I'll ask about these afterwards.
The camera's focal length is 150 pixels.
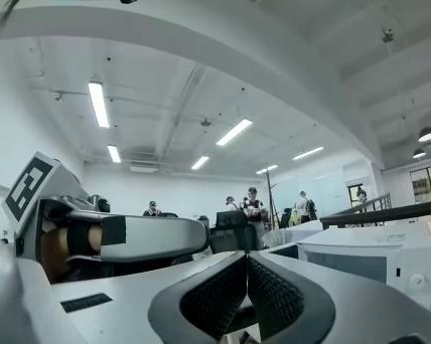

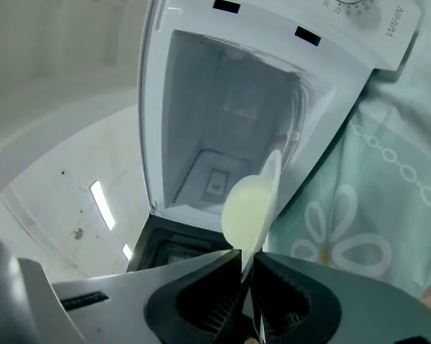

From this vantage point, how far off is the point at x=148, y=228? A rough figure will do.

Seen from the camera, the point at x=148, y=228 lies at a depth of 0.3 meters.

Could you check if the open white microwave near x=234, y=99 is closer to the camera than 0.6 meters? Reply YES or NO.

YES

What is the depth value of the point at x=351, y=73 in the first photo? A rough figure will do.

In camera coordinates, the point at x=351, y=73 in the first photo has a depth of 2.0 meters.

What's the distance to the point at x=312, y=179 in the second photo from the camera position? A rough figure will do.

From where the picture was taken, the point at x=312, y=179 in the second photo is about 0.2 meters away.

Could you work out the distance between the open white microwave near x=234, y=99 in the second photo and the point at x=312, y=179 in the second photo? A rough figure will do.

The direct distance between the open white microwave near x=234, y=99 in the second photo and the point at x=312, y=179 in the second photo works out to 0.3 meters.

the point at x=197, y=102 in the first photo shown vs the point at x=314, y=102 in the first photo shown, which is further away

When the point at x=197, y=102 in the first photo shown and the point at x=314, y=102 in the first photo shown are compared by camera distance, the farther is the point at x=197, y=102 in the first photo shown.

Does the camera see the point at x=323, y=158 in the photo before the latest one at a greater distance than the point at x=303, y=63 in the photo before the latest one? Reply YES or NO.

YES

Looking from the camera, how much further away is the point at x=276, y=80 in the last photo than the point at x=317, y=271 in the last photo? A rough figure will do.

From the viewpoint, the point at x=276, y=80 in the last photo is farther than the point at x=317, y=271 in the last photo by approximately 0.3 meters.

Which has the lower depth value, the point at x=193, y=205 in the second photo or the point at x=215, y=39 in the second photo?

Of the point at x=193, y=205 in the second photo and the point at x=215, y=39 in the second photo, nearest the camera position is the point at x=215, y=39 in the second photo.

